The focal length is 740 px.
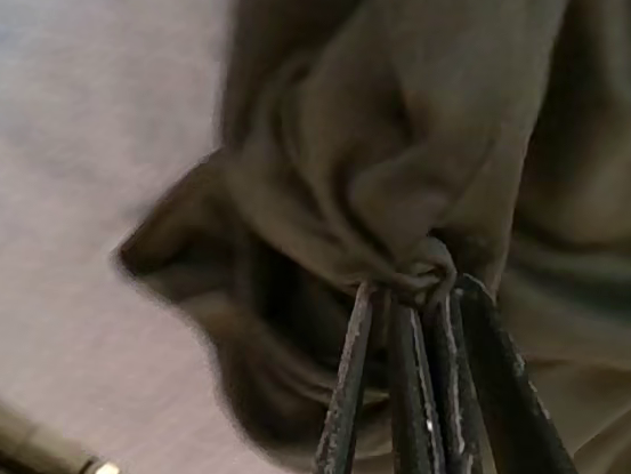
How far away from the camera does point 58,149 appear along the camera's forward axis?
0.19 meters

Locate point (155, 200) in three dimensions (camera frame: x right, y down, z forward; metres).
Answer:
(-0.041, -0.009, 0.195)

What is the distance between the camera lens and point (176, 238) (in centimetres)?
19.4

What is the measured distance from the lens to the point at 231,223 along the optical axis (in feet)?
0.61

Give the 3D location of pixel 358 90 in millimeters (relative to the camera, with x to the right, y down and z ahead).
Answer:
(9, -30, 157)

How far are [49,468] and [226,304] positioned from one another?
59.6cm

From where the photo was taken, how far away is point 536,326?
6.71 inches

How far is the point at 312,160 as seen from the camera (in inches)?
6.18

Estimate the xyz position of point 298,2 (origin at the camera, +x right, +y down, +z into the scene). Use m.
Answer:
(-0.003, -0.050, 0.164)

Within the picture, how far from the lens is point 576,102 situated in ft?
0.53

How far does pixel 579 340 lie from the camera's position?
170 millimetres

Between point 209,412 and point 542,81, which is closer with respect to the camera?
point 542,81

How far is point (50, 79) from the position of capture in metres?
0.19

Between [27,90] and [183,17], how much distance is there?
0.04 m

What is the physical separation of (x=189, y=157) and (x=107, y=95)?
0.080 feet

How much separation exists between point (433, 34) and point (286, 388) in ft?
0.30

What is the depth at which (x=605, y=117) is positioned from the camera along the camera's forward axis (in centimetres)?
15.8

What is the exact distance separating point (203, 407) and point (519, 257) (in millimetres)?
105

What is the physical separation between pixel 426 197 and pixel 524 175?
0.116 feet
